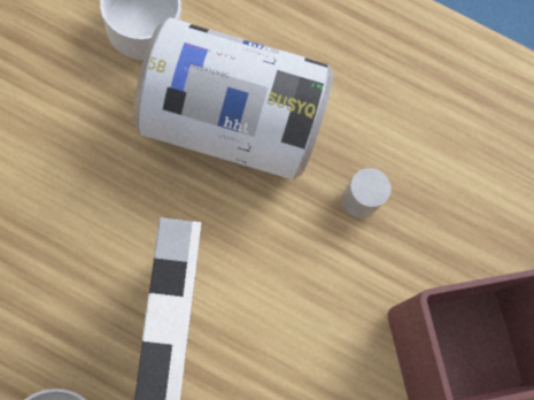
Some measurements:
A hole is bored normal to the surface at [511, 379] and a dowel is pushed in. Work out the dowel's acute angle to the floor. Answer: 90°.
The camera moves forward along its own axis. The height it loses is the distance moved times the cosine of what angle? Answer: 20°.
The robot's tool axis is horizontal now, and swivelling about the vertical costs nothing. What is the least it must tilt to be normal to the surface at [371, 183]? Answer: 90°.
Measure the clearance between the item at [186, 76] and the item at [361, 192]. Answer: 3.2 cm.
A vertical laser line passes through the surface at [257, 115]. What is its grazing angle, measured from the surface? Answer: 56°.
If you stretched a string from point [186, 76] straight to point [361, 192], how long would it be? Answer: 13.2 cm.
